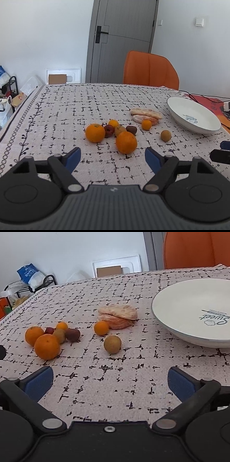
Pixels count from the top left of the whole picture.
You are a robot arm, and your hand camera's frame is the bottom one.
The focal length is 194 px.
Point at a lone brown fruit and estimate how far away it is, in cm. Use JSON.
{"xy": [113, 344], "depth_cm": 27.4}
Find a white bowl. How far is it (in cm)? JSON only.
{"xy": [171, 298], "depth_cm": 33.5}
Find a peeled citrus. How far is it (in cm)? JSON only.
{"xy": [117, 316], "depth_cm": 33.1}
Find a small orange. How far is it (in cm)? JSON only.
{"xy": [101, 328], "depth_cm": 32.2}
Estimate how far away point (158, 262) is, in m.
1.69
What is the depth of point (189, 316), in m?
0.31
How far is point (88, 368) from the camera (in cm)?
26.3
